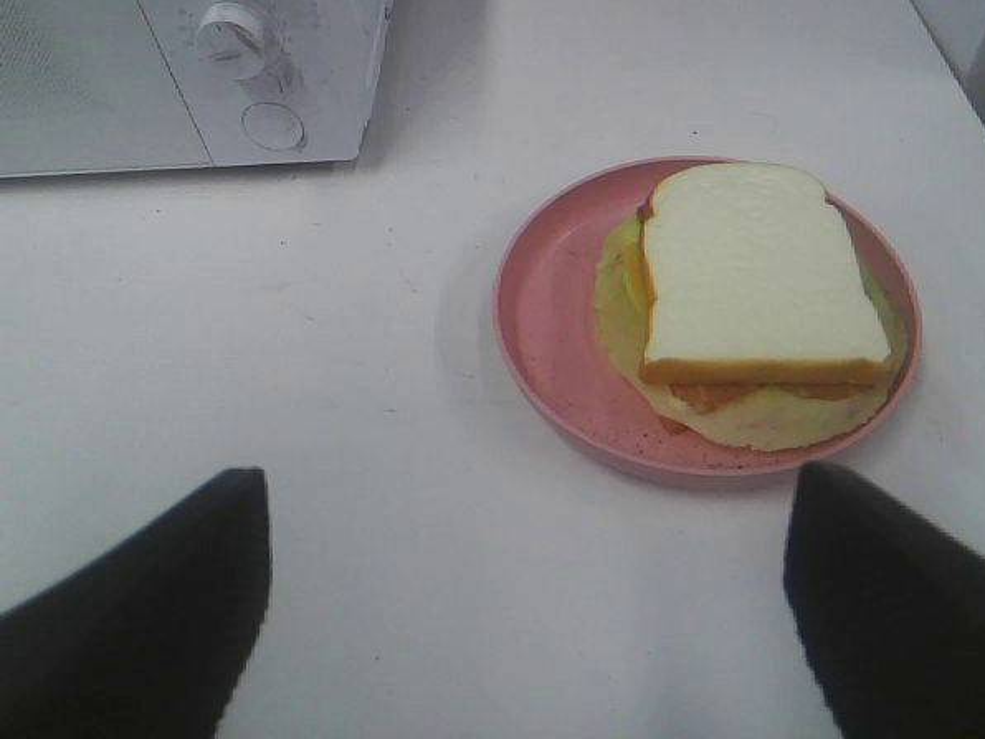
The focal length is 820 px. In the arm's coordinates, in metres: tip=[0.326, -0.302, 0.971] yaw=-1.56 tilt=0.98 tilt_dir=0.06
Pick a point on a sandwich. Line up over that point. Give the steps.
Sandwich: at (752, 286)
Going straight down, the gripper lands: below the image
Gap right in the image ≈ 0.099 m
Gap up in the image ≈ 0.188 m
Image right, in the arm's axes = (cos(yaw), sin(yaw)) = (cos(-1.56), sin(-1.56)) = (0.011, -1.000)
Image up, in the arm's axes = (-sin(yaw), cos(yaw)) = (1.000, 0.011)
Move = gap right × image right + gap up × image up = 0.099 × (0.011, -1.000) + 0.188 × (1.000, 0.011) = (0.189, -0.097) m
Goal = tip + move = (0.326, -0.302) + (0.189, -0.097) = (0.515, -0.399) m
Distance to move = √(0.189² + (-0.097)²) = 0.212 m
Already lined up (within 0.02 m)? 0.212 ≥ 0.02, so no
